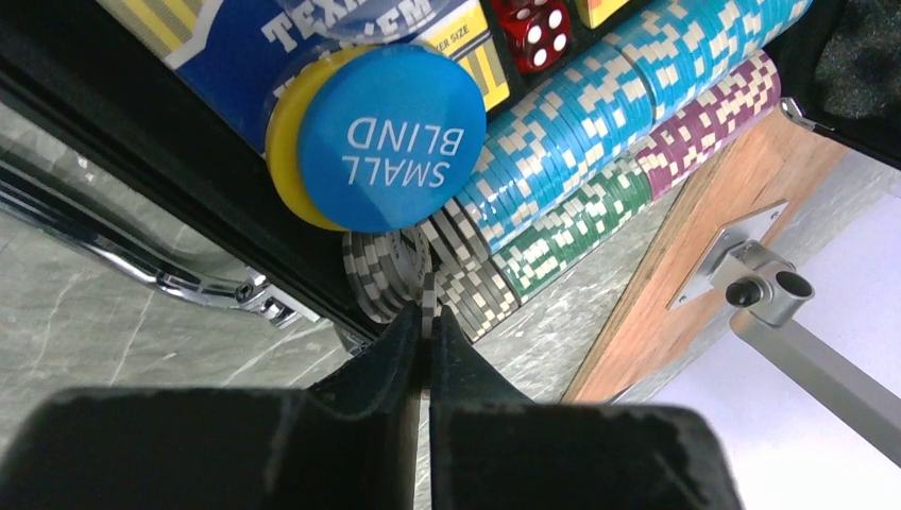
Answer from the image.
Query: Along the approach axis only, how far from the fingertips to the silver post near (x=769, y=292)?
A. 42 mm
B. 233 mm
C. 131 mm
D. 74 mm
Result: C
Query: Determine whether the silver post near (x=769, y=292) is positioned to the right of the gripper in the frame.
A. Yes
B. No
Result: A
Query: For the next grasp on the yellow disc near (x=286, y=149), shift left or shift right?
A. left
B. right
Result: A
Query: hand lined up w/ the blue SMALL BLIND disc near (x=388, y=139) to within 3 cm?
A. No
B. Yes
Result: A
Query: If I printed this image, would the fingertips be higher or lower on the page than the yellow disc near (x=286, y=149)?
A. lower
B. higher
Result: A
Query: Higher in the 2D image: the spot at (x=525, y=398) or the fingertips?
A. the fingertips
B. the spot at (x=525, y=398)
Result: A
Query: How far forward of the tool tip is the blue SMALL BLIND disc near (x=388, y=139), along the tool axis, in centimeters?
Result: 1.0 cm.
